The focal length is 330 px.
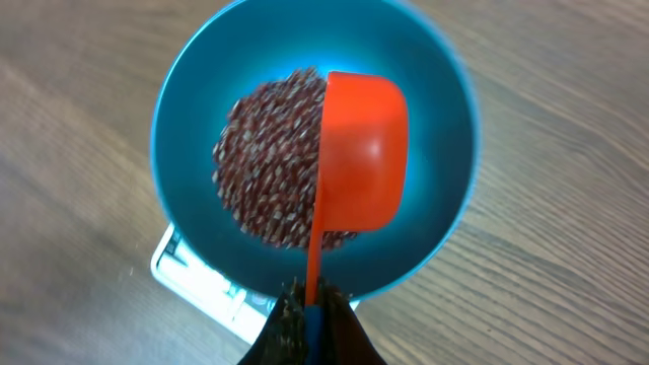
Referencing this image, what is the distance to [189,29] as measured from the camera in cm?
28.4

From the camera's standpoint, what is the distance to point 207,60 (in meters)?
0.187

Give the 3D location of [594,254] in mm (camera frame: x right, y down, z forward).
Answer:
(209, 57, 250)

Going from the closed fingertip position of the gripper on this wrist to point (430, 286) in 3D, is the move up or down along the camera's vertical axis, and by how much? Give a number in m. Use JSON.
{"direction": "down", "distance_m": 0.048}

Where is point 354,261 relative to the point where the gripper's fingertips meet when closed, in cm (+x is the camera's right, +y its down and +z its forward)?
(2.0, 1.4, 10.6)

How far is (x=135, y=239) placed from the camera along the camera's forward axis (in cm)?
27.6

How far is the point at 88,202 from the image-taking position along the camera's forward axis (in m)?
0.281

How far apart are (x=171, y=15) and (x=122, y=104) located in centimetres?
8.9

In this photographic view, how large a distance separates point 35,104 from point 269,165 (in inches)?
9.53

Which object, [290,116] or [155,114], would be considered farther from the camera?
[290,116]

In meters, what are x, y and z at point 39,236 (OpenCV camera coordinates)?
(-0.245, 0.048, 0.282)

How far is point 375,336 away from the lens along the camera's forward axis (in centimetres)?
25.8

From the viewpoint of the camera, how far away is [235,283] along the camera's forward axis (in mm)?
166

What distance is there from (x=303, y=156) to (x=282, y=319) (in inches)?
5.75

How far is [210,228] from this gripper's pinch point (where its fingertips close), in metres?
0.116

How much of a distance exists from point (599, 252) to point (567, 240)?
0.99 inches

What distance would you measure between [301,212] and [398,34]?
117 millimetres

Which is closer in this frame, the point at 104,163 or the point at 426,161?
the point at 426,161

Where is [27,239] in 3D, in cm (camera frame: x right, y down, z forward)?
(-25.5, 5.1, 28.3)

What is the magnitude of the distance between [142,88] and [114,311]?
0.191m

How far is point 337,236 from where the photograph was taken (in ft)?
0.716

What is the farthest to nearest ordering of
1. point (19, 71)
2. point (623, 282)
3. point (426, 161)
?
point (19, 71)
point (623, 282)
point (426, 161)

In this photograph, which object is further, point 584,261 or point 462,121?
point 584,261

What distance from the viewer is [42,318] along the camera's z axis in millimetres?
278

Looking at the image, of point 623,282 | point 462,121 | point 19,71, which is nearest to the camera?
point 462,121

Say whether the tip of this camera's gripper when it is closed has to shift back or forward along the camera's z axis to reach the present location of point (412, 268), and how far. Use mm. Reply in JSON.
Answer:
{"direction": "forward", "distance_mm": 64}

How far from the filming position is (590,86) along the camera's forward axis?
10.14 inches
